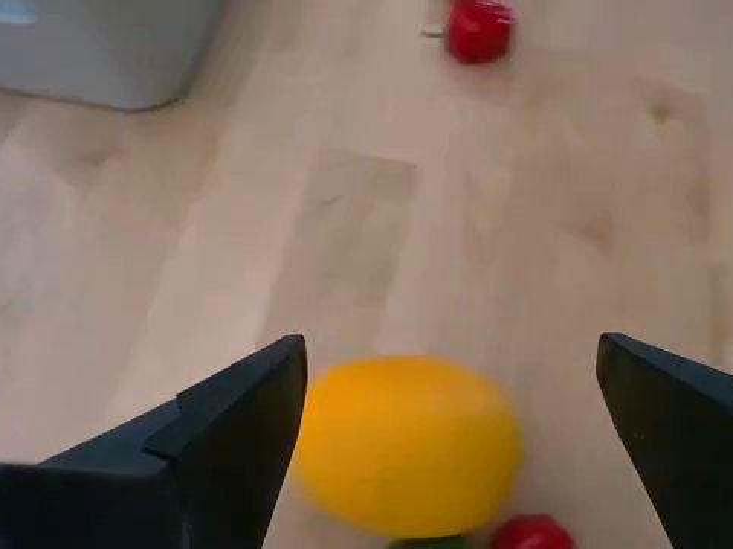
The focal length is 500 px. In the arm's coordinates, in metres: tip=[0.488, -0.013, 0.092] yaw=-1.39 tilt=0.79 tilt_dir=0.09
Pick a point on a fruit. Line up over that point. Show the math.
Fruit: pixel (410, 443)
Going straight down, the gripper lands at: (429, 400)
Gap right in the image: about -0.006 m
Gap up in the image: about -0.012 m
Image right, in the arm's axes = (cos(yaw), sin(yaw)) = (cos(-1.39), sin(-1.39)) = (0.180, -0.984)
Image up, in the arm's axes = (-sin(yaw), cos(yaw)) = (0.984, 0.180)
Move = gap right * image right + gap up * image up = -0.006 * (0.180, -0.984) + (-0.012) * (0.984, 0.180) = (-0.013, 0.004) m
New position = tip + move = (0.488, -0.013) + (-0.013, 0.004) = (0.475, -0.009) m
Length of the move = sqrt((-0.013)^2 + 0.004^2) = 0.014 m
Lined up before the move (within 0.02 m)? 0.014 < 0.02, so yes
